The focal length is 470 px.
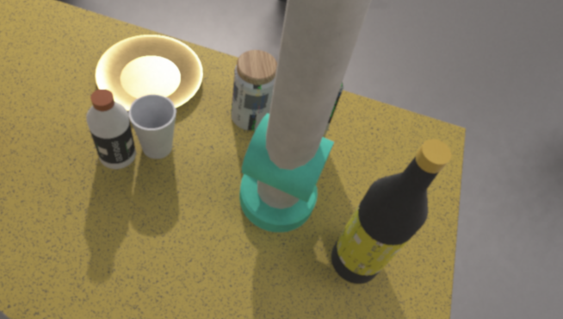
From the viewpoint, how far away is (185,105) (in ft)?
2.742

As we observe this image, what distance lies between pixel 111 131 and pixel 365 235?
37.8 cm

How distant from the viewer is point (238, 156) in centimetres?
79.5

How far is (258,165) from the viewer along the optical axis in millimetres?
625

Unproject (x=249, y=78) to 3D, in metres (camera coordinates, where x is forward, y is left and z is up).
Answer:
(0.714, 0.049, 0.123)

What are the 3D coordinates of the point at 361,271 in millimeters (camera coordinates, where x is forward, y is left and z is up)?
(662, -110, -154)

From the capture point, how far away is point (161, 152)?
754 millimetres

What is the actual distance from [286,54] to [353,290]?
397mm

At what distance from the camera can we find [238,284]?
68.0 cm

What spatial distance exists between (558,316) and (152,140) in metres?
1.652

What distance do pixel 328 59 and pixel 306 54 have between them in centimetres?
2.0

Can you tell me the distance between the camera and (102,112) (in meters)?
0.653

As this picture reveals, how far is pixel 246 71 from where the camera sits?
718 mm

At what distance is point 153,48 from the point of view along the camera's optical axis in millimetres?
883

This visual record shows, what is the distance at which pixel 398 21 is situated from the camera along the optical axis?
2.455m

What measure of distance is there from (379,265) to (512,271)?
4.522 feet

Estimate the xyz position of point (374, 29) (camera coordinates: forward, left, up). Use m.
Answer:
(2.395, -0.470, 0.654)

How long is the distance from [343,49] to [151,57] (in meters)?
0.553
